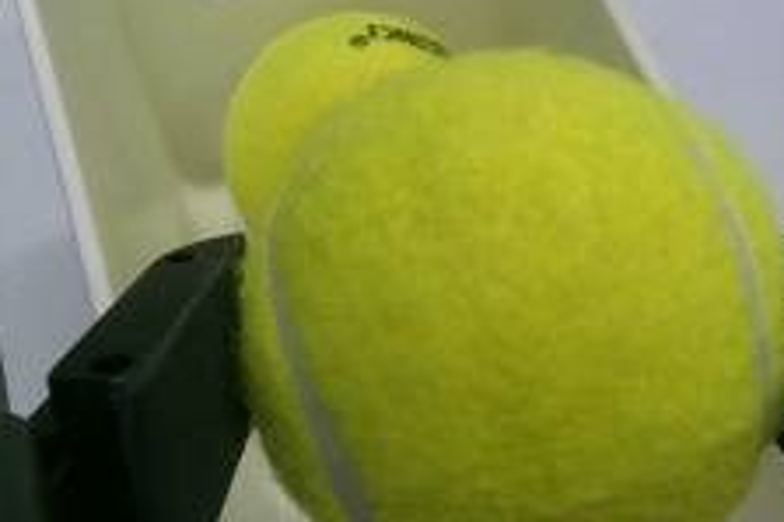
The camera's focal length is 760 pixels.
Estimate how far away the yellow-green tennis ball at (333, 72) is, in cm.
16.8
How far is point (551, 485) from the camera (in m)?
0.079
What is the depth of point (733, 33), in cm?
25.1
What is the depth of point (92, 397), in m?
0.073
